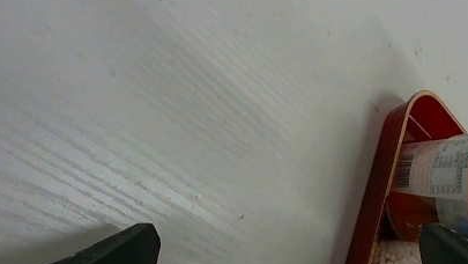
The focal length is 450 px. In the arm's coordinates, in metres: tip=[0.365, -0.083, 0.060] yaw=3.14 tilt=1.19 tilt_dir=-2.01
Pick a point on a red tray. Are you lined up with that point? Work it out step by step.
Red tray: pixel (423, 118)
Going straight down, the gripper lands at: (206, 234)
Offset right in the picture ≈ 0.148 m
Offset up in the picture ≈ 0.072 m
Picture right, in the arm's axes = (cos(yaw), sin(yaw)) = (cos(3.14), sin(3.14)) = (-1.000, 0.002)
Picture up, in the arm's axes = (-sin(yaw), cos(yaw)) = (-0.002, -1.000)
Move = offset right · picture right + offset up · picture up = 0.148 · (-1.000, 0.002) + 0.072 · (-0.002, -1.000) = (-0.148, -0.072) m
Target = tip + move = (0.365, -0.083) + (-0.148, -0.072) = (0.217, -0.155) m
Distance to move = √((-0.148)² + (-0.072)²) = 0.165 m
Lined up (within 0.02 m)? 0.165 ≥ 0.02, so no
